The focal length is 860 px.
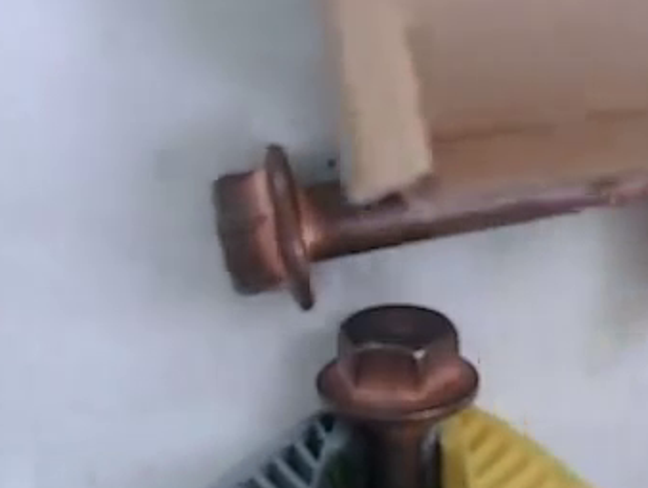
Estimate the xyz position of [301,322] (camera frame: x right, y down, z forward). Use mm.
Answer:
(-3, 11, 124)

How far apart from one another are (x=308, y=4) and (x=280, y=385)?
0.053 meters

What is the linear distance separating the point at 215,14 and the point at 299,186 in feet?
0.083

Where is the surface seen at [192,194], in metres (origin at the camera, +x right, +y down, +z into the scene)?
(-0.018, -0.007, 0.121)

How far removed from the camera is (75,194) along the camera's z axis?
0.121 meters

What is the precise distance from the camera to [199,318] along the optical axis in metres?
0.124

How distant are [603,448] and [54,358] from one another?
8.2 cm

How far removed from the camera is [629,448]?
129 millimetres

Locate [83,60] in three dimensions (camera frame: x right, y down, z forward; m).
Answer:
(-0.031, -0.024, 0.118)

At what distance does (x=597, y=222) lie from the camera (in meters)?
0.123

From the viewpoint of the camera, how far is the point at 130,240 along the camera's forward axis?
0.122 m

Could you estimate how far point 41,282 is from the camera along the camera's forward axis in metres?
0.123

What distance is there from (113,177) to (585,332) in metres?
0.071

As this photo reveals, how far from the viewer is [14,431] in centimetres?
12.7

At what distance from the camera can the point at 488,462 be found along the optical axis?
0.359 ft

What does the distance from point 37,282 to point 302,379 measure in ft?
0.126

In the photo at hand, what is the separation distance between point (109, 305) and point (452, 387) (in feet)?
0.160

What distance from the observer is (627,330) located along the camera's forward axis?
0.126 meters
